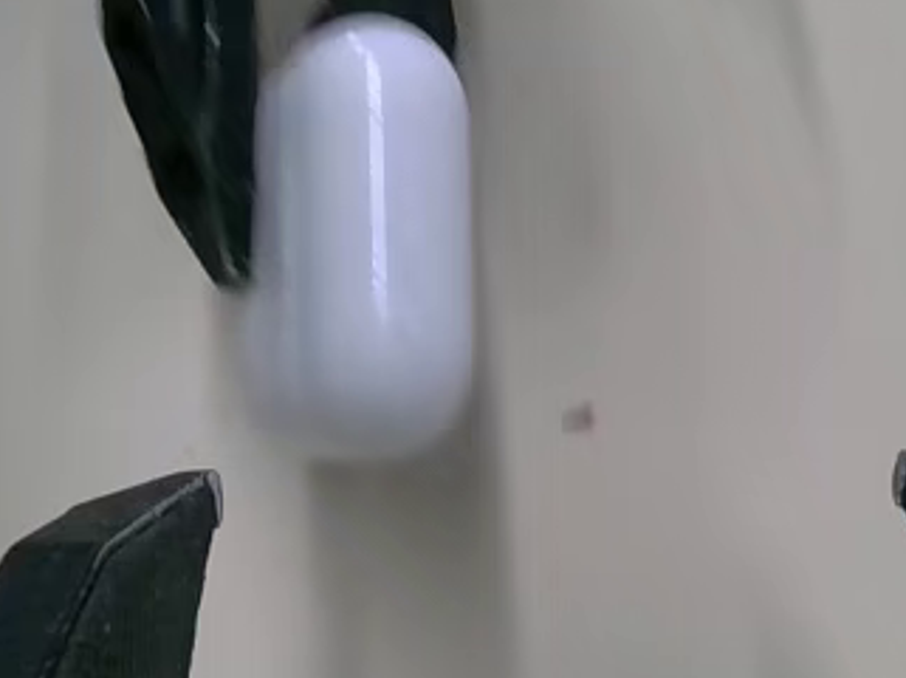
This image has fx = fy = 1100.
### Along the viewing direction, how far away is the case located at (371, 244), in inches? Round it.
Approximately 5 inches

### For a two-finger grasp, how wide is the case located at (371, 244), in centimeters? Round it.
Approximately 3 centimeters

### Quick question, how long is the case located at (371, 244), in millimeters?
Approximately 58 millimeters

